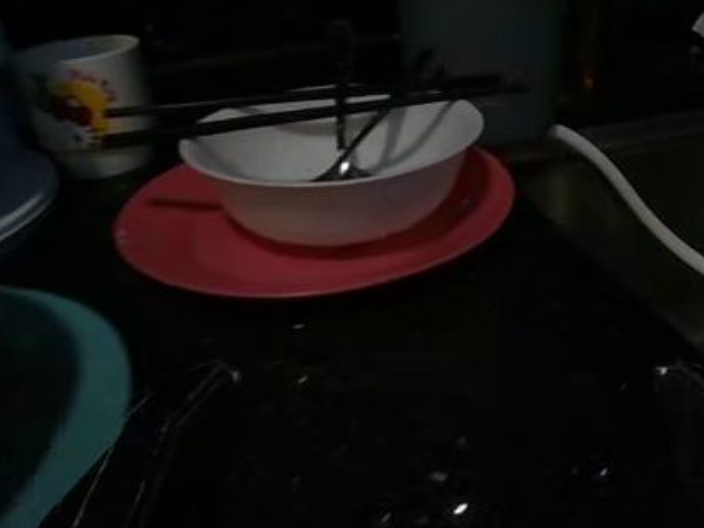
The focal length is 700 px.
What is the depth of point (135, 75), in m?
0.481
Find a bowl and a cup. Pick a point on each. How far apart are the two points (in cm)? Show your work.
Bowl: at (406, 145), depth ≈ 41.2 cm
Cup: at (73, 80), depth ≈ 45.3 cm
Offset across the image ≈ 22.2 cm
Depth offset = 45.3 − 41.2 = 4.1 cm
Total distance = √(offset across the image² + depth offset²) = √(22.2² + 4.1²) = 22.6 cm
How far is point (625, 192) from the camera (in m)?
0.548
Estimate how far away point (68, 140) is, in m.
0.475
